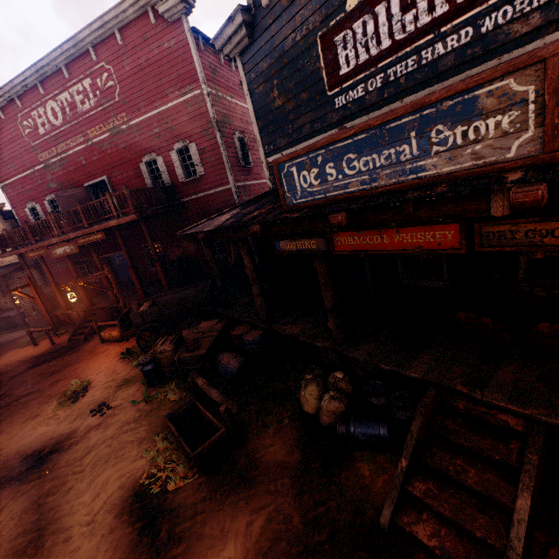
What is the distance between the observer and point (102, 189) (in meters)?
17.7

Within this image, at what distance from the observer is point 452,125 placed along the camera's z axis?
2.79 m

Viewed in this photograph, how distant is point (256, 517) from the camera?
3961 millimetres

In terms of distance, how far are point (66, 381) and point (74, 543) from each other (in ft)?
22.4

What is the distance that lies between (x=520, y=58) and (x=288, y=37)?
5.21 metres

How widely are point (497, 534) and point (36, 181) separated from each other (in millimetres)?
23367

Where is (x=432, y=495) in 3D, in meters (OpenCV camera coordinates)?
(1.84, 2.60, 3.36)

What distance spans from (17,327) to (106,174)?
13.5 metres

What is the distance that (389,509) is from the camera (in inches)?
134

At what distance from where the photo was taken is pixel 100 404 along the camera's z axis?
760 cm

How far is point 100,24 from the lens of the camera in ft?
39.1

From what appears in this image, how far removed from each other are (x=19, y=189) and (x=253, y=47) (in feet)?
62.2

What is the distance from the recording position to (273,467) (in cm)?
462

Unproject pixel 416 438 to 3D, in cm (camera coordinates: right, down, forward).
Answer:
(181, 211, 369)

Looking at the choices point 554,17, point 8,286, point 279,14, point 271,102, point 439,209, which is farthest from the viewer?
point 8,286

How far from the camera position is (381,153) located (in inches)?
134

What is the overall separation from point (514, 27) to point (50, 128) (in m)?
19.8

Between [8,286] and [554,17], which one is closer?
[554,17]

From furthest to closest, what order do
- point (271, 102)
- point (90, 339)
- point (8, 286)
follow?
1. point (8, 286)
2. point (90, 339)
3. point (271, 102)

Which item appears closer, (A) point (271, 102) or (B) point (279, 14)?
(B) point (279, 14)

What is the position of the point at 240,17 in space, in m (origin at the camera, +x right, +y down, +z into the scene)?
(-0.86, -5.83, 6.21)

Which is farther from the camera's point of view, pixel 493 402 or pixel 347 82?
pixel 347 82

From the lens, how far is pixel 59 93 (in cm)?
1409
